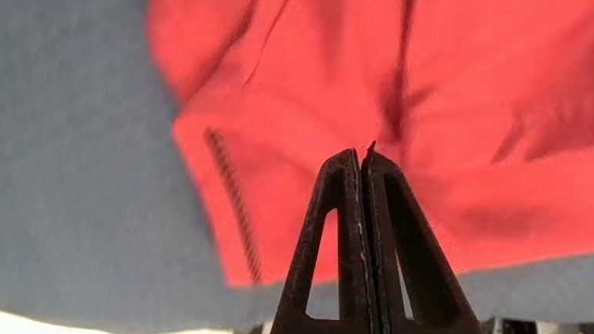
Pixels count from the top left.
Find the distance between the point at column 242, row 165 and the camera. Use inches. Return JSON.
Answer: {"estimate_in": 6.9}
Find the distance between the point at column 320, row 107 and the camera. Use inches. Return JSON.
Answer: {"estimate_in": 6.7}
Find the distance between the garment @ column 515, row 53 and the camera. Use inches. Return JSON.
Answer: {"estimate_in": 7.1}
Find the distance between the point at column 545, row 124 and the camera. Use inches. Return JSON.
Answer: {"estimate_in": 7.3}
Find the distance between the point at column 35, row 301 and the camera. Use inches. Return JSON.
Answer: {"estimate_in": 8.7}
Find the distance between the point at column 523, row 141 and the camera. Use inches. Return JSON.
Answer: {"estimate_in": 7.3}
